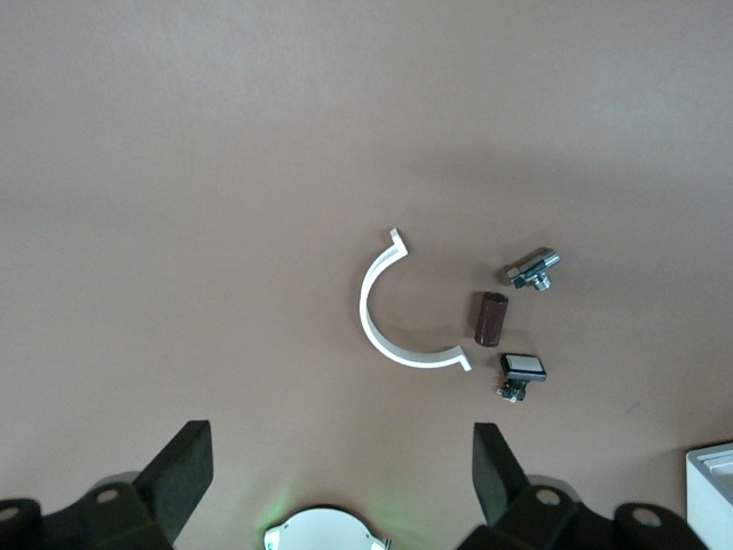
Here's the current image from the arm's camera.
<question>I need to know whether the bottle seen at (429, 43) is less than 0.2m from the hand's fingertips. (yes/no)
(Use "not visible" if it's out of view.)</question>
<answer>not visible</answer>
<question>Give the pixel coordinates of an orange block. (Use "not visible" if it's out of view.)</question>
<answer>not visible</answer>
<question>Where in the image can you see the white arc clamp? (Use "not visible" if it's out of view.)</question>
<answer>(384, 344)</answer>
